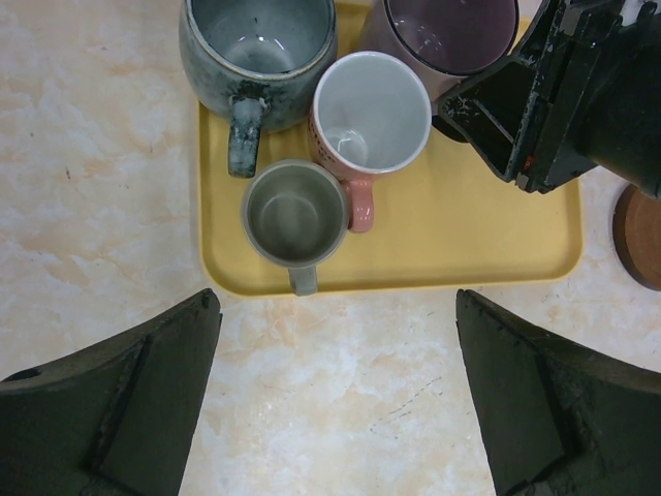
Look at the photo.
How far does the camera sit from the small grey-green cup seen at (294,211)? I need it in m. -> 0.293
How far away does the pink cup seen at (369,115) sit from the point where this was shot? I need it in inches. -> 10.9
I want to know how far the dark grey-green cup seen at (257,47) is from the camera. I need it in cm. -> 28.8
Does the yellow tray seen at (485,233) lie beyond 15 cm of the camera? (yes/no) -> yes
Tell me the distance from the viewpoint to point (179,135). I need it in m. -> 0.286
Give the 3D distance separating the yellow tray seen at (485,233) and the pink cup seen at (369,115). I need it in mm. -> 138
